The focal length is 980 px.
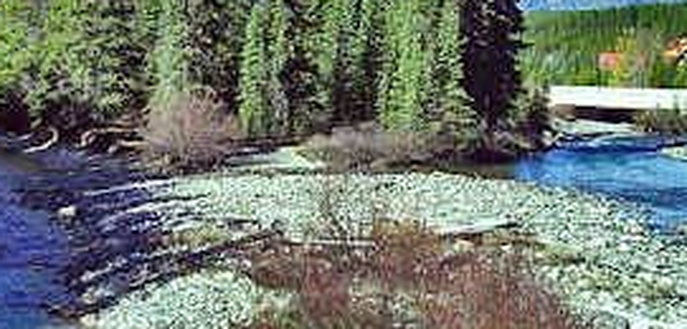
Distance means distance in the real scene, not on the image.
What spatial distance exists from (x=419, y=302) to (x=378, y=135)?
30953 millimetres

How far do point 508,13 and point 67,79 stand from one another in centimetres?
2355

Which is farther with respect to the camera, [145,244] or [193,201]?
[193,201]

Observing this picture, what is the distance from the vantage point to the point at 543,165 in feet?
155

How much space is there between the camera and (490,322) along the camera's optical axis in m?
11.9

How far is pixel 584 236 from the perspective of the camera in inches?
921

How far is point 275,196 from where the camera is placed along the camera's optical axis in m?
29.1

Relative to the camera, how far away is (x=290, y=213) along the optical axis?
25.5m

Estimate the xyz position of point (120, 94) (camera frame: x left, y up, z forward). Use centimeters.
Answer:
(1095, 340, 4725)

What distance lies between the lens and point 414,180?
34255 millimetres

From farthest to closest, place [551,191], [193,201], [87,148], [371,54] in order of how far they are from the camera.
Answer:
[371,54]
[87,148]
[551,191]
[193,201]

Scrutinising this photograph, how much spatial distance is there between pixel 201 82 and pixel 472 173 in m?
13.1

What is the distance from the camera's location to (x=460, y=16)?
48166 millimetres

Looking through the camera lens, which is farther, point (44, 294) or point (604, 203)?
point (604, 203)

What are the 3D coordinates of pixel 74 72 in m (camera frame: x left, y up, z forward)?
(13.40, 4.58, 47.73)

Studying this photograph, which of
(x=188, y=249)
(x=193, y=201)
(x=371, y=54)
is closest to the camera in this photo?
(x=188, y=249)

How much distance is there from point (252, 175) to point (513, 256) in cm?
1817

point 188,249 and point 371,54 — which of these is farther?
point 371,54

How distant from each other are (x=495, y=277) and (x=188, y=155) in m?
27.0

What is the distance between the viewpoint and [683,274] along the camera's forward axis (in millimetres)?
19797

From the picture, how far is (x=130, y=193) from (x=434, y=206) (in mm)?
10071

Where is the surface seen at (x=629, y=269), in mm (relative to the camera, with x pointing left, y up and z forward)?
(-5432, -1970, 19675)

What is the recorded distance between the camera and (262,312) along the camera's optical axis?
15.3 meters
